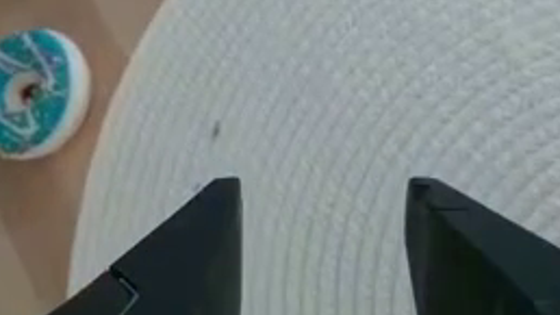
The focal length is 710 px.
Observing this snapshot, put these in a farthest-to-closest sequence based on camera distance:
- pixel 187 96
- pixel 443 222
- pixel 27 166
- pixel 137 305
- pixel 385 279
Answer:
pixel 27 166, pixel 187 96, pixel 385 279, pixel 443 222, pixel 137 305

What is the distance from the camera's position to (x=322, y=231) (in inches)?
8.68

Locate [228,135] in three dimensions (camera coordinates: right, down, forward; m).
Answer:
(-0.017, -0.008, 0.238)

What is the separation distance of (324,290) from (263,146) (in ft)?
0.163

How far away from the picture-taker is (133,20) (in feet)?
0.862

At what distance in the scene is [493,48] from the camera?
21.0 centimetres

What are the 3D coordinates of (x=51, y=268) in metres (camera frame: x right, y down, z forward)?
(-0.083, 0.039, 0.258)

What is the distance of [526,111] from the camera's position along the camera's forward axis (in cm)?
20.3

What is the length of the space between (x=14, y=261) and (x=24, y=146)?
45 mm

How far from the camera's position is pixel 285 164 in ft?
0.750

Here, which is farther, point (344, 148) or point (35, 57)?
point (35, 57)

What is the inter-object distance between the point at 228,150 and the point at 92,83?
6.6 cm

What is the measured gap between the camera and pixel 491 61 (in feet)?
0.686

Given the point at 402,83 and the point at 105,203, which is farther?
the point at 105,203

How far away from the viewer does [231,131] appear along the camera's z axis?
0.782ft

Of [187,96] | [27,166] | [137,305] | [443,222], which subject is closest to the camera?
[137,305]

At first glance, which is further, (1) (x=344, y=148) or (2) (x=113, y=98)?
(2) (x=113, y=98)

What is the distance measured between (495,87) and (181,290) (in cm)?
15.8

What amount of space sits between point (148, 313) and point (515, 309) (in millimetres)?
36

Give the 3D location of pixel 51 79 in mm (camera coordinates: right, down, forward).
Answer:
(-83, -28, 253)

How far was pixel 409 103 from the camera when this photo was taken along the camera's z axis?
0.217 metres

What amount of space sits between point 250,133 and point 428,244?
144 mm

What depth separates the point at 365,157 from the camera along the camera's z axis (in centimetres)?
21.9
